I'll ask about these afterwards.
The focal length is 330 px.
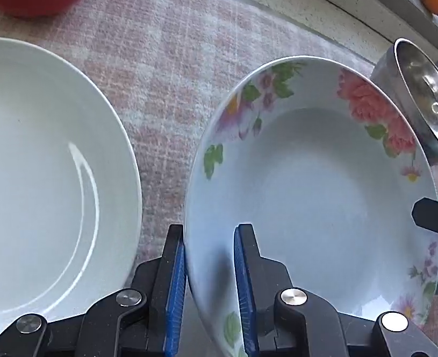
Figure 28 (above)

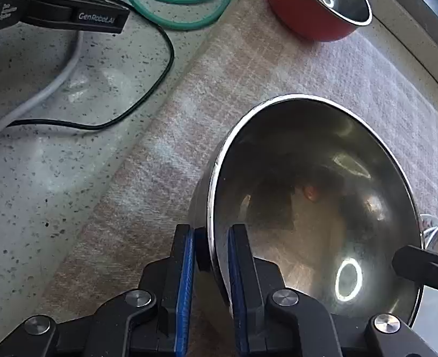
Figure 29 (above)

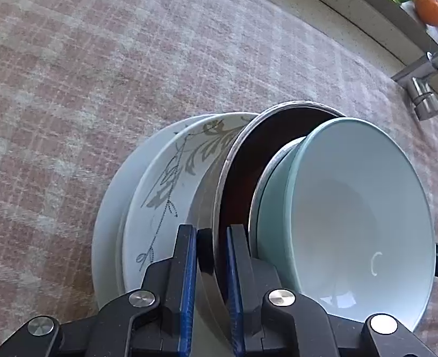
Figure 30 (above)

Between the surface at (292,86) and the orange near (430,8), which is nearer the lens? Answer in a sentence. Measured from the camera, the closer of the orange near (430,8) and the surface at (292,86) is the surface at (292,86).
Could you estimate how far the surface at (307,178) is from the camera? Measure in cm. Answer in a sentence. From the look of it, the surface at (307,178) is 15.0cm from the camera.
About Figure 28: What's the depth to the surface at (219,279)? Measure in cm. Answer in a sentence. Seen from the camera, the surface at (219,279) lies at a depth of 12.5cm.
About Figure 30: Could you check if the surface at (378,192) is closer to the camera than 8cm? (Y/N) N
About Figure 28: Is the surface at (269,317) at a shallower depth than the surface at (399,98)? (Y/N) Y
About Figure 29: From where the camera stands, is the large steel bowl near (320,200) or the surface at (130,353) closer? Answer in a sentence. In the depth comparison of the large steel bowl near (320,200) and the surface at (130,353), the closer one is the surface at (130,353).
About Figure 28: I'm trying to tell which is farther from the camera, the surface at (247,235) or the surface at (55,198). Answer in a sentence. Between the surface at (247,235) and the surface at (55,198), the one lying at greater depth is the surface at (55,198).
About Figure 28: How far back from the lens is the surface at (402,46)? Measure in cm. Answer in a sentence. Along the camera's viewing axis, the surface at (402,46) is 30.4cm out.
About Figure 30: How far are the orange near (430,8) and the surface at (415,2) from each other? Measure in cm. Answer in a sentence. In the real scene, the orange near (430,8) and the surface at (415,2) are separated by 3.7cm, point to point.
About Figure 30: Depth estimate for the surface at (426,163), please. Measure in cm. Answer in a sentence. From where the picture was taken, the surface at (426,163) is about 42.6cm away.
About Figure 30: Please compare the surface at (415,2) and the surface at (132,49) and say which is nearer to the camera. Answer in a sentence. From the camera's viewpoint, the closer of the surface at (415,2) and the surface at (132,49) is the surface at (132,49).
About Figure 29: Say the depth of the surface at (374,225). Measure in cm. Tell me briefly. Measured from the camera, the surface at (374,225) is 19.3cm away.
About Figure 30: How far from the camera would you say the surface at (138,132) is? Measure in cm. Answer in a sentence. The camera sees the surface at (138,132) at a depth of 23.3cm.
